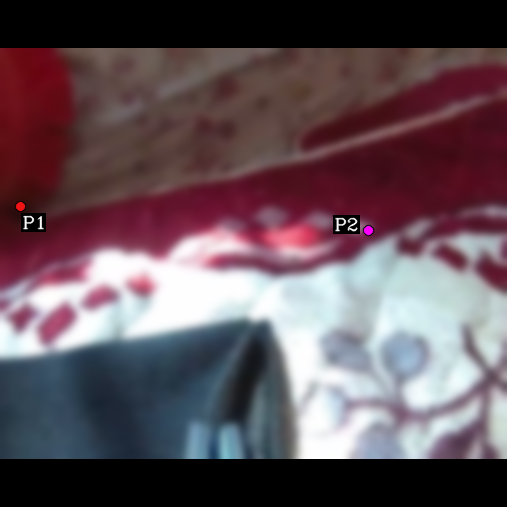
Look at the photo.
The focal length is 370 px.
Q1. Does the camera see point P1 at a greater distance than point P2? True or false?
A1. True

